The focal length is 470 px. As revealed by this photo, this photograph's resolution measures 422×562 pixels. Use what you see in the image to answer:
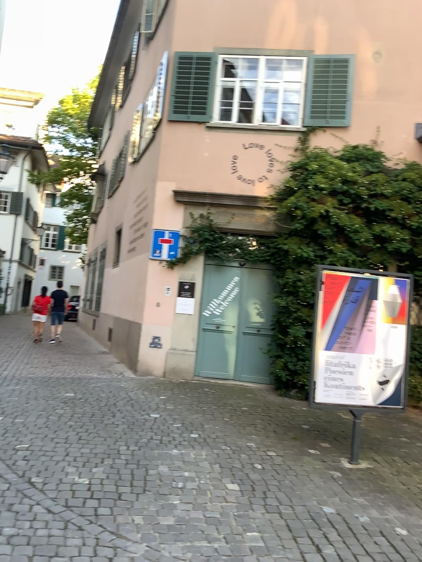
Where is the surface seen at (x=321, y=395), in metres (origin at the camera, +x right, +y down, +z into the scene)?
(1.10, 1.19, 4.63)

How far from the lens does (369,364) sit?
4699 mm

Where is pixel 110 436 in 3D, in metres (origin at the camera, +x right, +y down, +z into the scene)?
(-0.97, 1.58, 4.55)

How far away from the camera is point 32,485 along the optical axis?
3.38 m

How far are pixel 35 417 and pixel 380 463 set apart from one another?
3514 millimetres

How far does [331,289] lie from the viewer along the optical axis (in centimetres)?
472

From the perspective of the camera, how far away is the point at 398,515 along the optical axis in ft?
11.5

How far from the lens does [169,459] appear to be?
4.16 m

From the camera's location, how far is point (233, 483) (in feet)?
12.4

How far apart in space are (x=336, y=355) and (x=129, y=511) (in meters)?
2.51

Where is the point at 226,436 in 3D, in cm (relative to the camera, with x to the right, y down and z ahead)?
(17, 171, 493)

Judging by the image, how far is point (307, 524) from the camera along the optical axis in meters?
3.24

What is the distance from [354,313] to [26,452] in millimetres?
3295

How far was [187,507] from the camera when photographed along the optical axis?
129 inches

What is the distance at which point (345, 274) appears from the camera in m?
4.76
